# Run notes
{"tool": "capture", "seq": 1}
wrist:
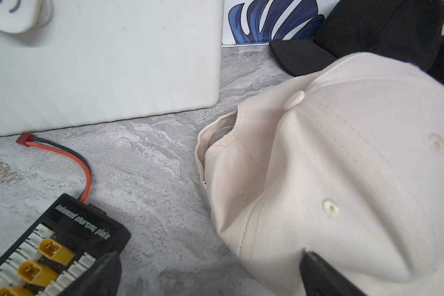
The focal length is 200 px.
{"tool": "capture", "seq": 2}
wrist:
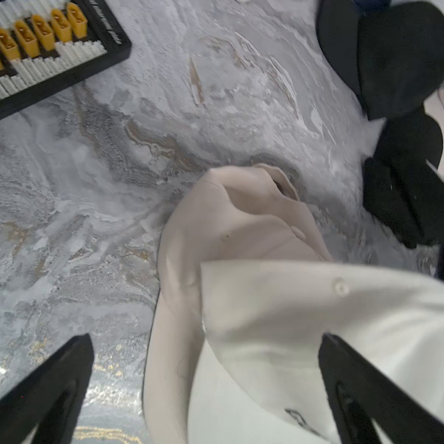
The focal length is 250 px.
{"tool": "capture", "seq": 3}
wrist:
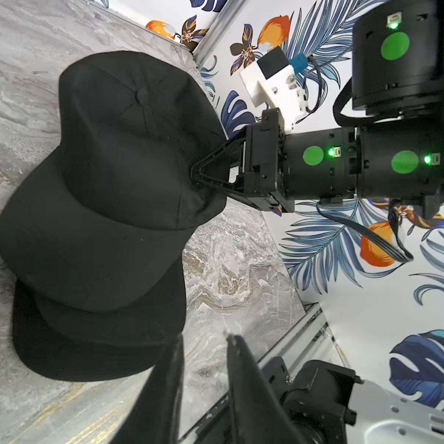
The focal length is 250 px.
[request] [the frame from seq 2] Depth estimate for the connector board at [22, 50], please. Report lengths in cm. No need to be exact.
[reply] 19cm
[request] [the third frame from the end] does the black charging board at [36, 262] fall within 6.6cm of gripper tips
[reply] No
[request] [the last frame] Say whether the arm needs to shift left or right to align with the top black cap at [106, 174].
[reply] Left
